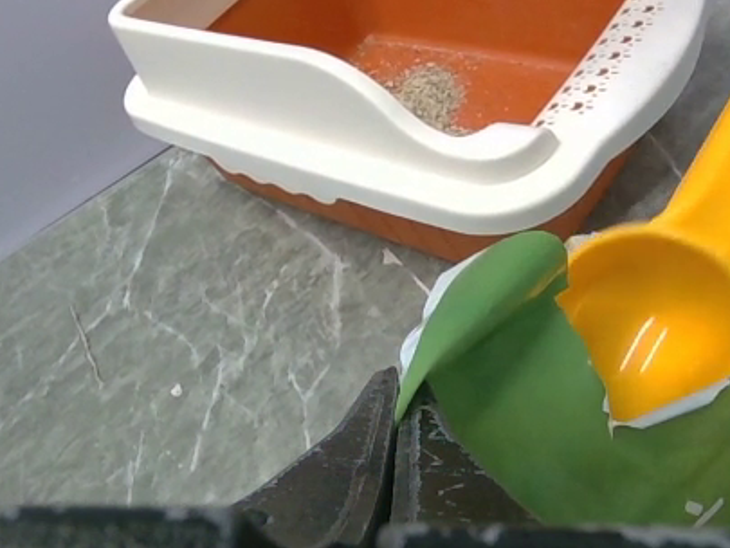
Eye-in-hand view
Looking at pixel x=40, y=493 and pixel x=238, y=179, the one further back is pixel x=238, y=179.
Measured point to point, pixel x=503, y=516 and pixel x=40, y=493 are 49cm apart.
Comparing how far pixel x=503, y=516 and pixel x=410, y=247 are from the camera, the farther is pixel x=410, y=247.
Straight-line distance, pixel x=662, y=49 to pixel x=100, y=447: 44cm.
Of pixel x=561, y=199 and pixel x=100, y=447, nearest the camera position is pixel x=561, y=199.
